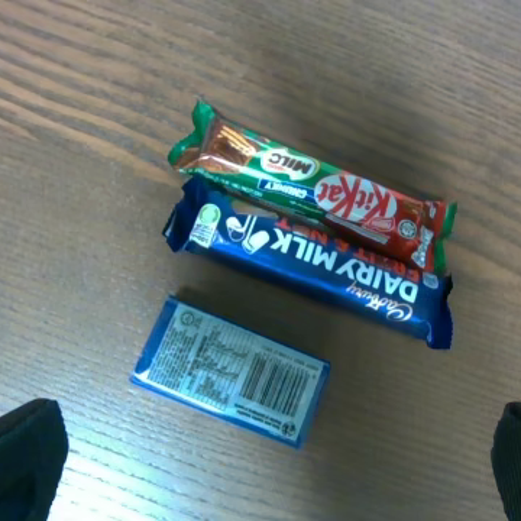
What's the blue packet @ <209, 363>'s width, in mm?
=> My estimate is 37 mm.
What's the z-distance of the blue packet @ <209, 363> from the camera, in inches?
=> 7.7 in.
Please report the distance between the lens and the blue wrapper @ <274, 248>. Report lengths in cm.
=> It's 21.5 cm away.
